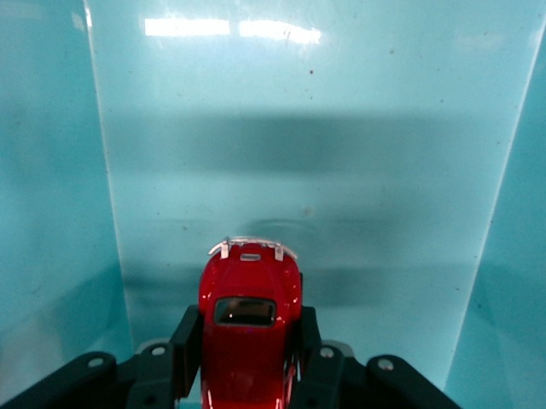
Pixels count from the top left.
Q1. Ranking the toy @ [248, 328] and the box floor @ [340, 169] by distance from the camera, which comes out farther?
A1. the box floor

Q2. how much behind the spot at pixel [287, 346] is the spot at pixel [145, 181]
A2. 0.051 meters

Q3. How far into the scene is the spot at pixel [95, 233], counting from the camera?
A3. 0.168 meters

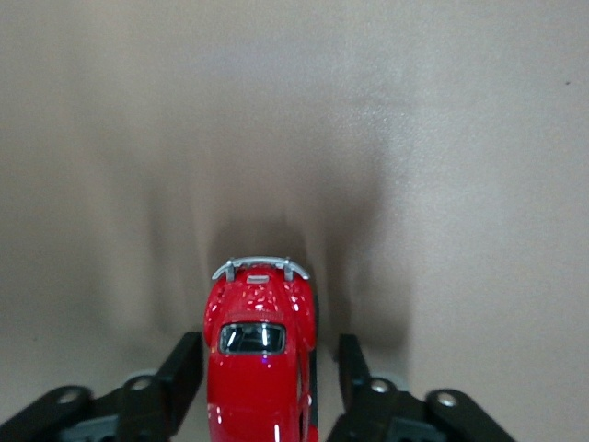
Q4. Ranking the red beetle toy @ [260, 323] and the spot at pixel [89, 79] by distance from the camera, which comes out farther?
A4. the spot at pixel [89, 79]

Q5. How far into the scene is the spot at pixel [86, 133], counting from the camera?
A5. 0.153 meters

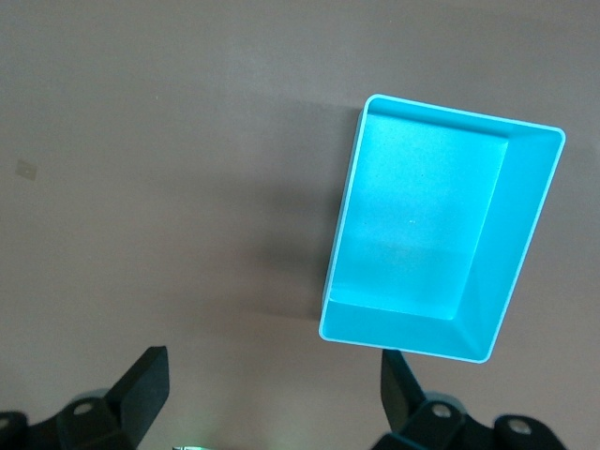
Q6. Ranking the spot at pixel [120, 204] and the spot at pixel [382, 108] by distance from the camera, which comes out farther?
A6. the spot at pixel [120, 204]

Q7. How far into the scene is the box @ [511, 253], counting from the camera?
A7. 0.481 meters

